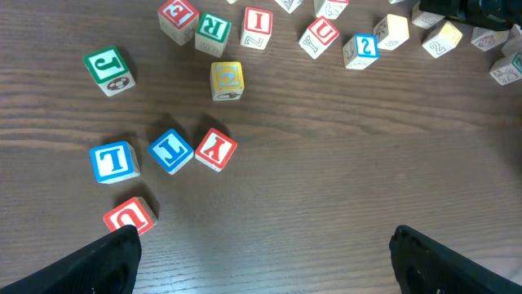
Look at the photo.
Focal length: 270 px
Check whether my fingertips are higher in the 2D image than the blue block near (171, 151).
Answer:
no
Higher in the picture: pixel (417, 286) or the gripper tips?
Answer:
the gripper tips
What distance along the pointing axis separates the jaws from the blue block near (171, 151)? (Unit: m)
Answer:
0.143
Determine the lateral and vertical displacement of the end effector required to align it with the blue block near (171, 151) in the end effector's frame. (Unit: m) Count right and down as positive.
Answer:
(-0.082, 0.037)
